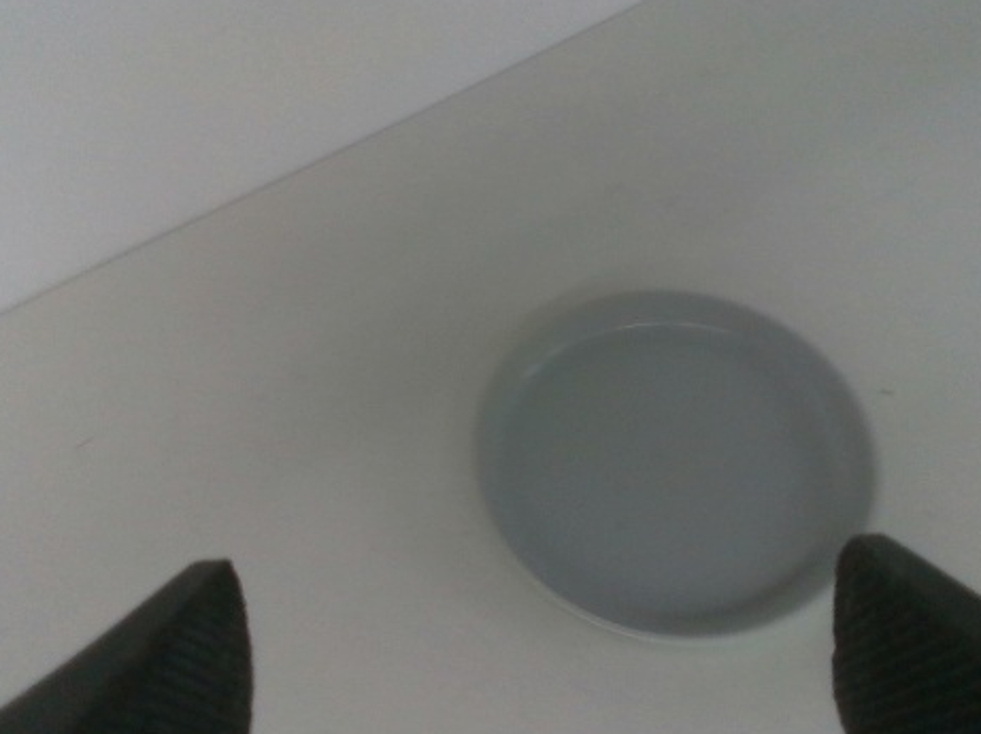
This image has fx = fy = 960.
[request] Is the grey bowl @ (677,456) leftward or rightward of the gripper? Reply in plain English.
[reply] Hmm, right.
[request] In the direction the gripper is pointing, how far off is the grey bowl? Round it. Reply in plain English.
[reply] 35 centimetres more.
